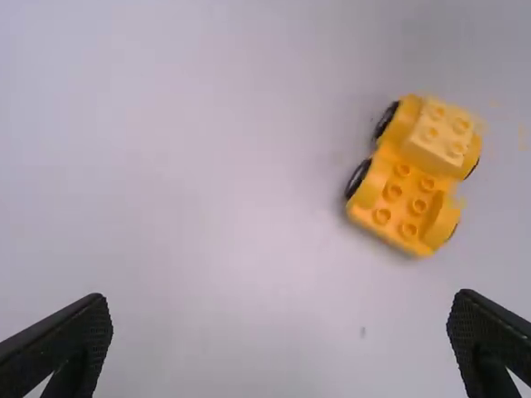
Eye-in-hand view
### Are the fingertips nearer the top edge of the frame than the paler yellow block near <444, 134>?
No.

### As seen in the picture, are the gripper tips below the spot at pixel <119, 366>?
No.

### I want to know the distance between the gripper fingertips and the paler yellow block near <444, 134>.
About 15.0 cm.

